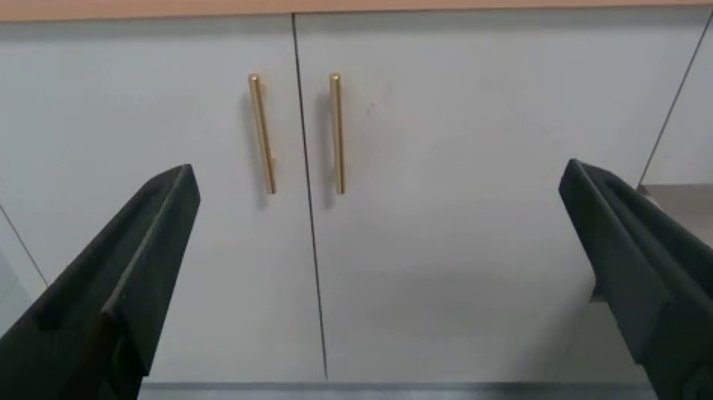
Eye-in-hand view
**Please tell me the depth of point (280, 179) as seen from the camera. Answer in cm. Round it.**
59 centimeters

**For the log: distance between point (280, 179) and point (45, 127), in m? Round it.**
0.27 meters

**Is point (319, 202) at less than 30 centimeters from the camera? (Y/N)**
N

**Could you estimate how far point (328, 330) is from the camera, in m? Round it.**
0.78 meters

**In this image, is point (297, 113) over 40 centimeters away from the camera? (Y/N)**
Y

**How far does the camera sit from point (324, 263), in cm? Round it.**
68 centimeters

